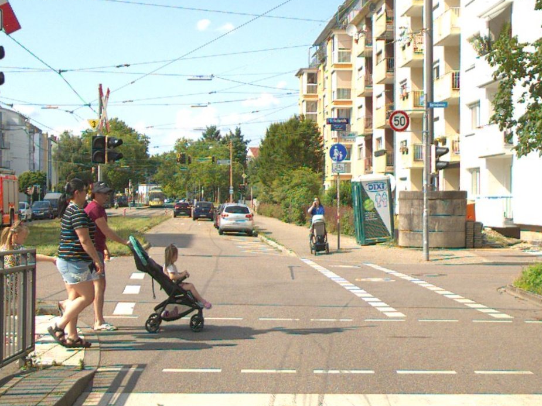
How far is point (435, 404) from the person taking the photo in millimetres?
7100

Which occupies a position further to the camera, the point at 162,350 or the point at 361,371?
the point at 162,350

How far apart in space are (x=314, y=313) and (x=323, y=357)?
3.90m

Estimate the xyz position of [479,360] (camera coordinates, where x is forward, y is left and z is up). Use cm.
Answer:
(892, -197, -142)

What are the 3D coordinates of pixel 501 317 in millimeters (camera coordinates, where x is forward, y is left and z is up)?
(12539, -3063, -1458)

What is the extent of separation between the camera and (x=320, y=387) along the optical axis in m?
7.68

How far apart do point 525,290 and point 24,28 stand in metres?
9.22

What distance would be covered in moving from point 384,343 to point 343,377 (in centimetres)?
200

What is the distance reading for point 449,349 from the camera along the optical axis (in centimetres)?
953

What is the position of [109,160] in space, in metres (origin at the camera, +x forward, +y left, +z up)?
(26.72, 4.54, 1.16)

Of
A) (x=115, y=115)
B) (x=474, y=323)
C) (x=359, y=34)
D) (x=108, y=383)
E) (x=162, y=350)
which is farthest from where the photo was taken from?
(x=359, y=34)

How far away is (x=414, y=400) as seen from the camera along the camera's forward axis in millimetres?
7162

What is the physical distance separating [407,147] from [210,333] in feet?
139

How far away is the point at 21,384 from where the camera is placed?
23.7ft

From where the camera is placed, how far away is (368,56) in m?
68.8

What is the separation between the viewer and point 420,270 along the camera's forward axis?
21.9 meters

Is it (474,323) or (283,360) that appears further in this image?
(474,323)

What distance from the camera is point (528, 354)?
9.34 meters

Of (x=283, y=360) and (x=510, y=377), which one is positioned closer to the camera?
(x=510, y=377)

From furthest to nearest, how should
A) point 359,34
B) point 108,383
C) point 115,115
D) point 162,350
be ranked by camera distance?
point 359,34 > point 115,115 > point 162,350 > point 108,383

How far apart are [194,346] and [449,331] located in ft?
10.1

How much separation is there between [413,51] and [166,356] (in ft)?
154

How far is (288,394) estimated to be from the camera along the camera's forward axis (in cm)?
749
